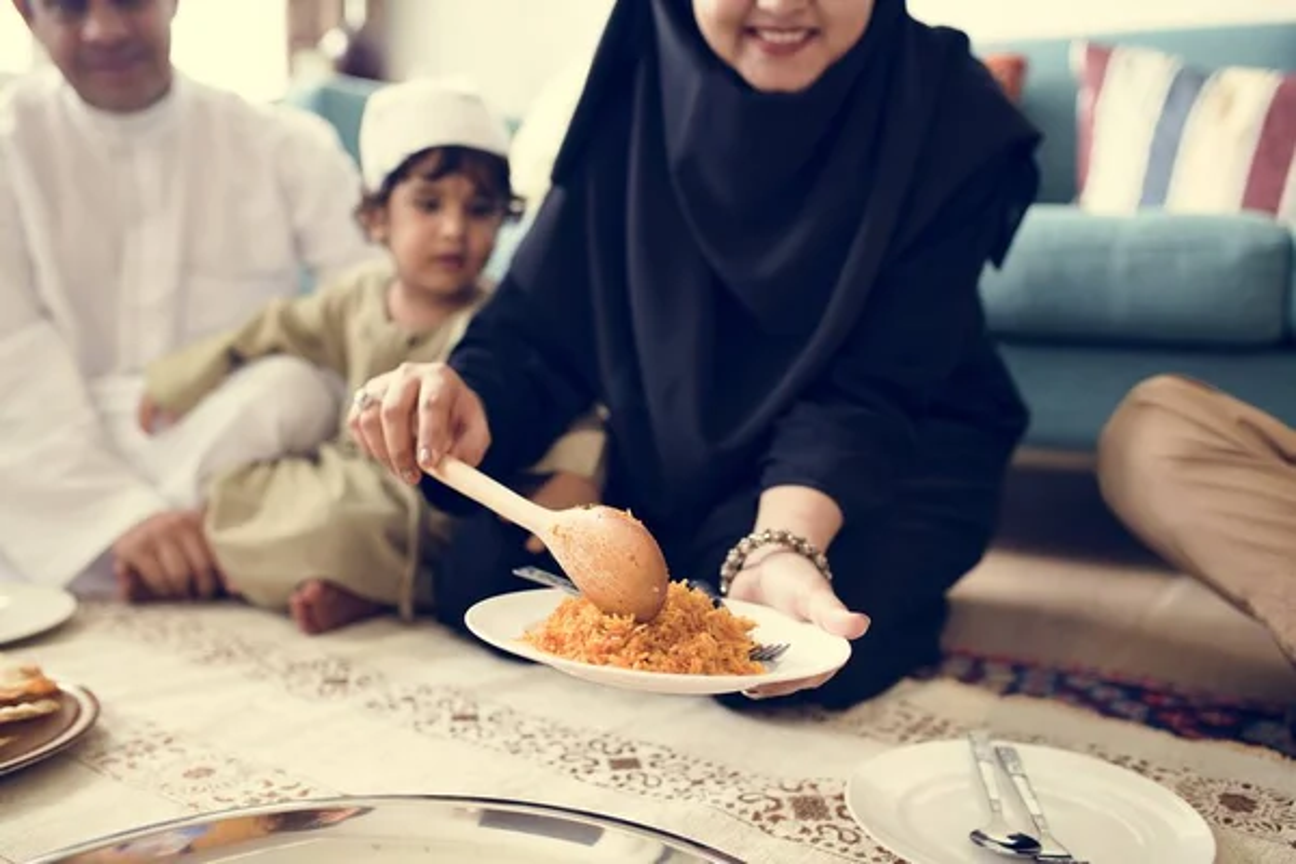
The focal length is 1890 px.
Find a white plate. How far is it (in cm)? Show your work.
Position in the image: (767, 631)
Opposite edges: (469, 627), (845, 662)
Size in the image = √((845 - 469)² + (662 - 627)²) = 378 px
Real size ≈ 25.5 cm
Distance from the camera = focal length × real size / size in the image = 1890 × 25.5 / 378 = 127.5 cm
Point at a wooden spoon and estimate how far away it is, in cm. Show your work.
Position in the image: (579, 543)
Opposite edges: (441, 461), (664, 592)
Size in the image = √((664 - 441)² + (592 - 461)²) = 259 px
Real size ≈ 17.4 cm
Distance from the camera = focal length × real size / size in the image = 1890 × 17.4 / 259 = 127.0 cm
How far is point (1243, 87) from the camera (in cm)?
254.8
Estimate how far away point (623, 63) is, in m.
1.677
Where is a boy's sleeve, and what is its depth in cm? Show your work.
Position in the image: (251, 344)
Opposite edges: (147, 389), (344, 312)
Size in the image = √((344 - 147)² + (389 - 312)²) = 212 px
Real size ≈ 22.6 cm
Distance from the camera = focal length × real size / size in the image = 1890 × 22.6 / 212 = 201.5 cm
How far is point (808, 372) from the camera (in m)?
1.613
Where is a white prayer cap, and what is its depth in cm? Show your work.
Position in the image: (424, 124)
Opposite edges: (361, 137), (493, 113)
Size in the image = √((493 - 361)² + (137 - 113)²) = 134 px
Real size ≈ 13.9 cm
Distance from the camera = focal length × real size / size in the image = 1890 × 13.9 / 134 = 196.1 cm
